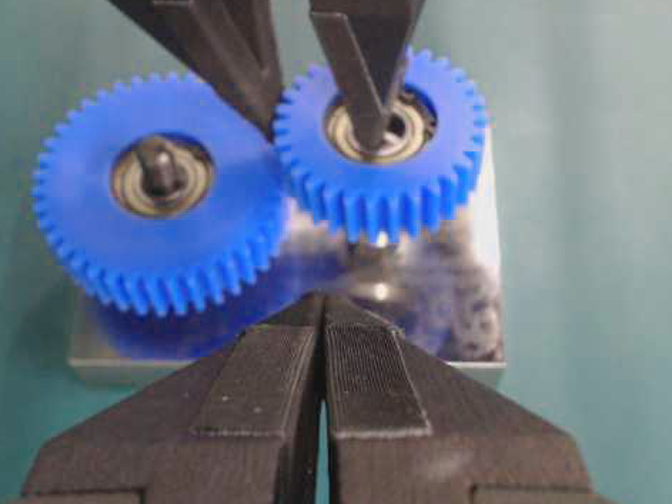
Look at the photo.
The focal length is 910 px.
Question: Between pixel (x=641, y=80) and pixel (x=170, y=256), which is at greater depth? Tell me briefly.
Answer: Pixel (x=641, y=80) is farther.

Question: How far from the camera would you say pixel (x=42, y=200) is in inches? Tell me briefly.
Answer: The camera is 11.2 inches from pixel (x=42, y=200).

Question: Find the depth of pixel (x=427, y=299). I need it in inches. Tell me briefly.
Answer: Pixel (x=427, y=299) sits about 12.0 inches away.

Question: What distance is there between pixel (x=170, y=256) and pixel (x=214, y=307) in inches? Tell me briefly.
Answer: 1.7 inches or so.

